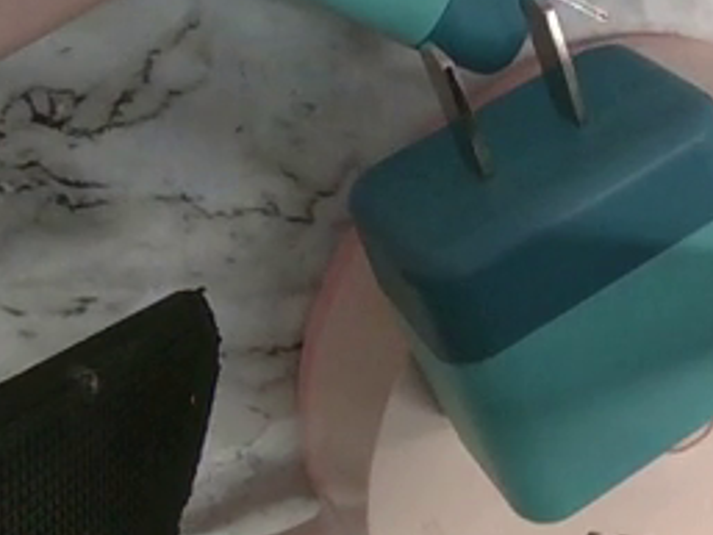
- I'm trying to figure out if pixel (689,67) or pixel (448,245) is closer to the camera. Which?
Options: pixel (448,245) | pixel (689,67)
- pixel (448,245)
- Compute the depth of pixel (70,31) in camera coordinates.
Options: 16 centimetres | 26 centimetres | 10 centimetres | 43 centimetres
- 16 centimetres
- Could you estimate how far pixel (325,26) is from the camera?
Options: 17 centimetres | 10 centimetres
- 17 centimetres
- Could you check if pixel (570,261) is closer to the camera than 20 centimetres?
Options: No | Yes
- Yes
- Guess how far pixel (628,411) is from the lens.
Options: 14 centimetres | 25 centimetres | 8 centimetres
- 14 centimetres
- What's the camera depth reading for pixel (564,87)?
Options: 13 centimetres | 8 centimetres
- 13 centimetres
